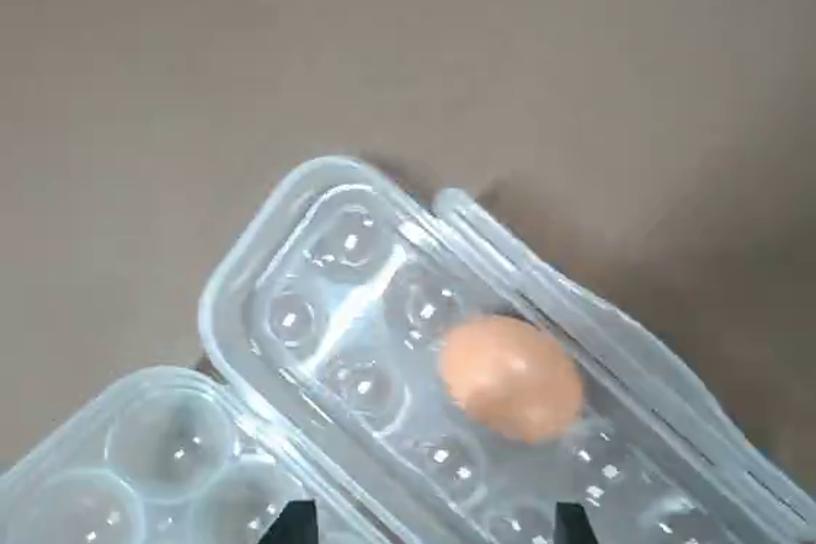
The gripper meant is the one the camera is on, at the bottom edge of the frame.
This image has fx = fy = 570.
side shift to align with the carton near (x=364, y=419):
0.040 metres to the left.
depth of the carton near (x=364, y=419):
0.253 metres.
